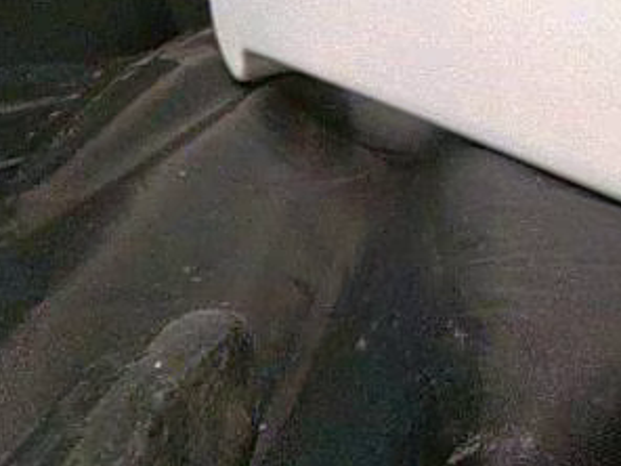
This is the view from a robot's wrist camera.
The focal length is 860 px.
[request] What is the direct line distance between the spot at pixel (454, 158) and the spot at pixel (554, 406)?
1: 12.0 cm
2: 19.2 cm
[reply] 1
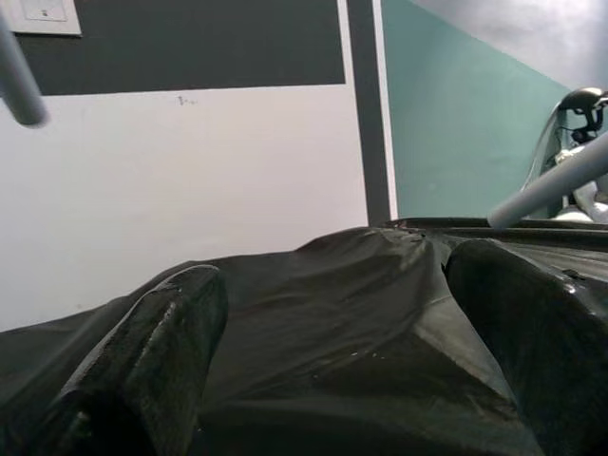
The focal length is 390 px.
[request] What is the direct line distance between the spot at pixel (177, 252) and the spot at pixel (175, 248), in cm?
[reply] 0.6 cm.
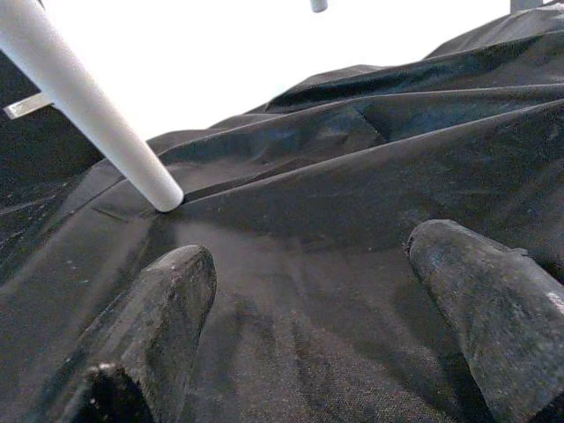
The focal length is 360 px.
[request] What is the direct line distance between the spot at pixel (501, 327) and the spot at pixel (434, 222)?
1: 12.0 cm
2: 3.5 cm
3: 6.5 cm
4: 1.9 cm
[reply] 2
